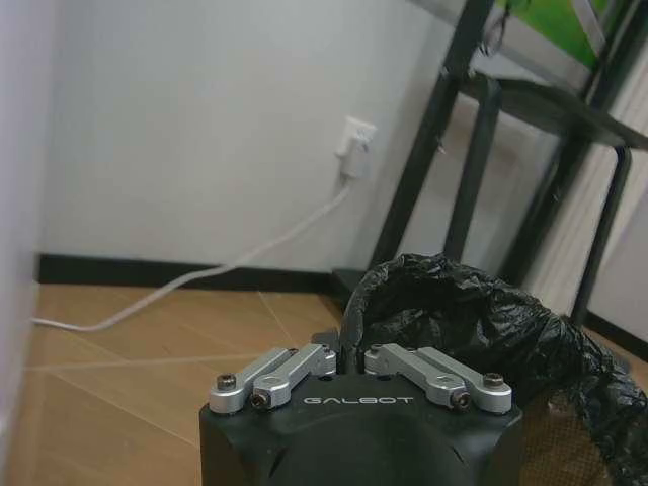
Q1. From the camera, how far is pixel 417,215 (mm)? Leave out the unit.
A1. 1087

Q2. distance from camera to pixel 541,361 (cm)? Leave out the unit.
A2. 26.8

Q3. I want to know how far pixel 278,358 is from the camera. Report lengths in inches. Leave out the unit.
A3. 6.8

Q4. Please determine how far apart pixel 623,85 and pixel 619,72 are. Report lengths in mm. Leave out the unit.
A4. 86

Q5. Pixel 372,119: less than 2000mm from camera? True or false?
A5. True.

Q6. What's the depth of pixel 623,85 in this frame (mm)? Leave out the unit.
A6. 1069

